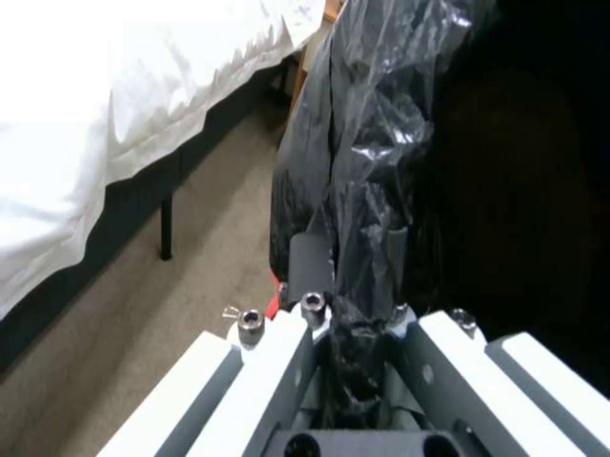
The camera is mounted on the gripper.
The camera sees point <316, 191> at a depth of 120 mm.
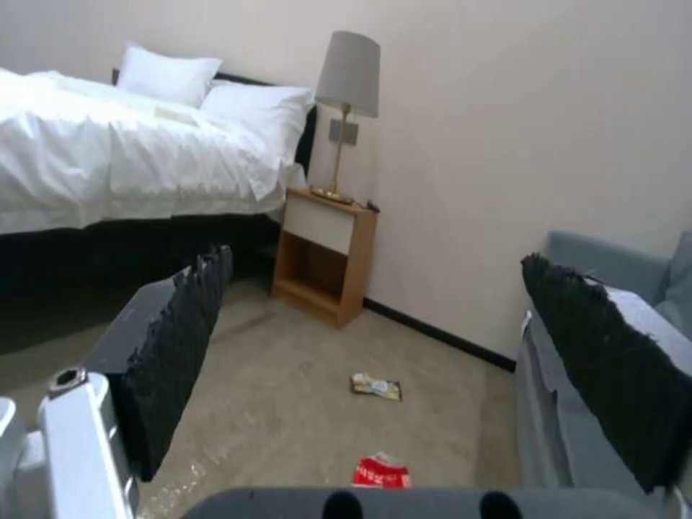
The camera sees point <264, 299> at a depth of 1737 mm.
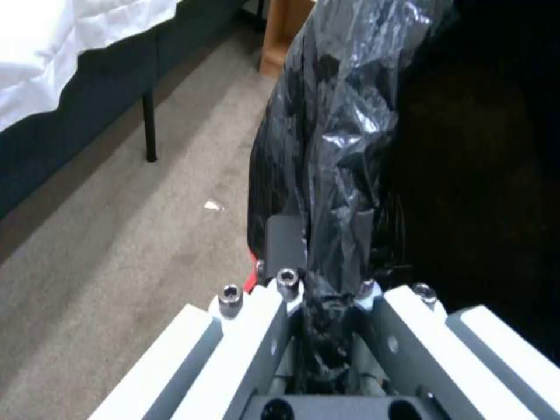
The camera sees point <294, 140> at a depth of 116 mm.
